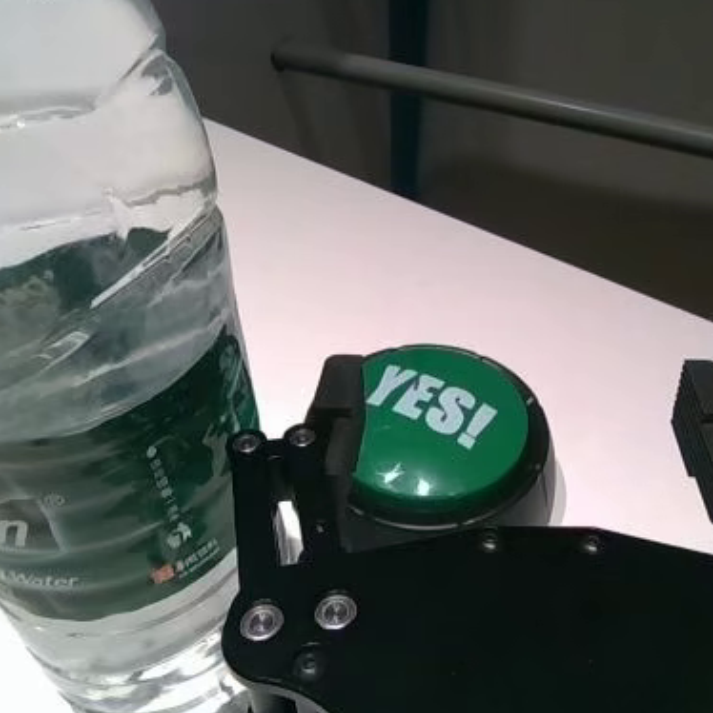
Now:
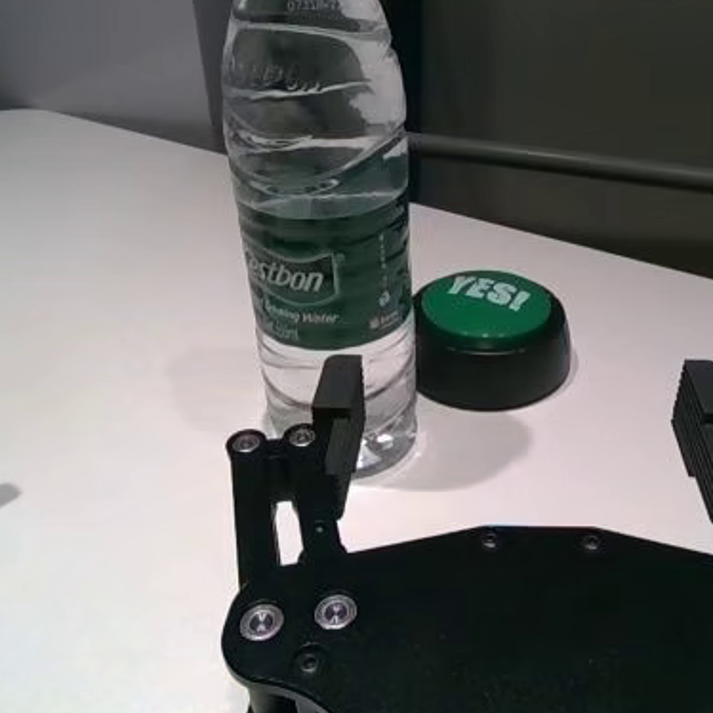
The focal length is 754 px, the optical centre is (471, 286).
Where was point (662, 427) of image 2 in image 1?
hidden
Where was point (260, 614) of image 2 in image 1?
on the gripper
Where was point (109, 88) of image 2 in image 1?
out of view
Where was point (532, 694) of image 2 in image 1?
on the gripper
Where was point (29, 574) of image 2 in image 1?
out of view
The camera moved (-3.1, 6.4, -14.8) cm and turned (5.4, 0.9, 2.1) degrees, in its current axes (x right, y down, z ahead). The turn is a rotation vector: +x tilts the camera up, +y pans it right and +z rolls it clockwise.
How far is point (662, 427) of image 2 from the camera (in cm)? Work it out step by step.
In image 1: hidden, so can't triangulate
Depth by eye ≈ 34.9 cm
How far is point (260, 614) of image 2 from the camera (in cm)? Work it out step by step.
In image 1: it moves with the camera, so can't triangulate
Depth by eye ≈ 10.3 cm
